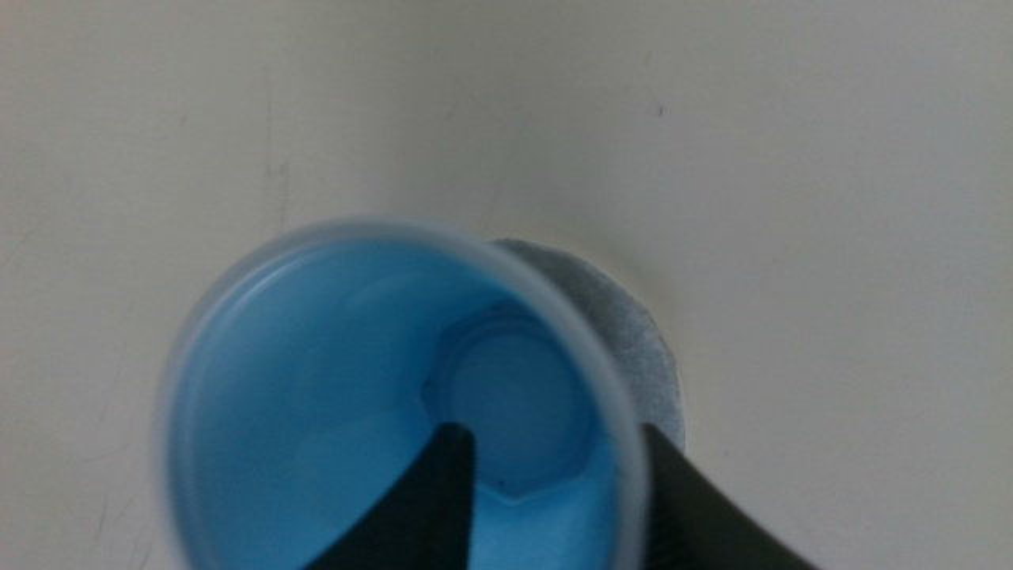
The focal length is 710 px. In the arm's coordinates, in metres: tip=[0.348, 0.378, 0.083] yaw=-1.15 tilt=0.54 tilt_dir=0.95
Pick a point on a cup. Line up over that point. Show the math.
Cup: at (377, 331)
Going straight down, the gripper lands at: (588, 448)
Gap right in the image ≈ -0.046 m
Gap up in the image ≈ 0.025 m
Image right, in the arm's axes = (cos(yaw), sin(yaw)) = (cos(-1.15), sin(-1.15)) = (0.408, -0.913)
Image up, in the arm's axes = (-sin(yaw), cos(yaw)) = (0.913, 0.408)
Move = gap right × image right + gap up × image up = -0.046 × (0.408, -0.913) + 0.025 × (0.913, 0.408) = (0.004, 0.052) m
New position = tip + move = (0.348, 0.378) + (0.004, 0.052) = (0.352, 0.430) m
Distance to move = √(0.004² + 0.052²) = 0.052 m
Lined up to begin with (within 0.02 m)? 0.052 ≥ 0.02, so no
